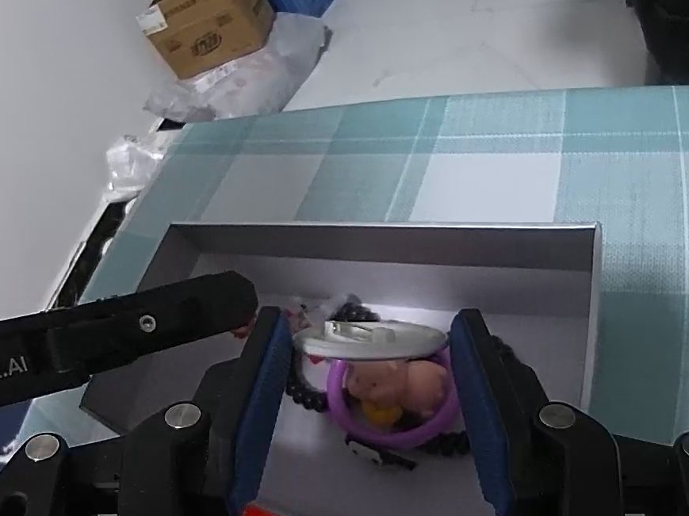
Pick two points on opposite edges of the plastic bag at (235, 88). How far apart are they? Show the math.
True span ≈ 42.1 cm
Edge pixels: (180, 121), (325, 35)
Span in pixels = √((325 − 180)² + (121 − 35)²) = 169 px
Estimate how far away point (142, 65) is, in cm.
112.9
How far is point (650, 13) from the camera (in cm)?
36.2
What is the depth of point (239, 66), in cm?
108.4
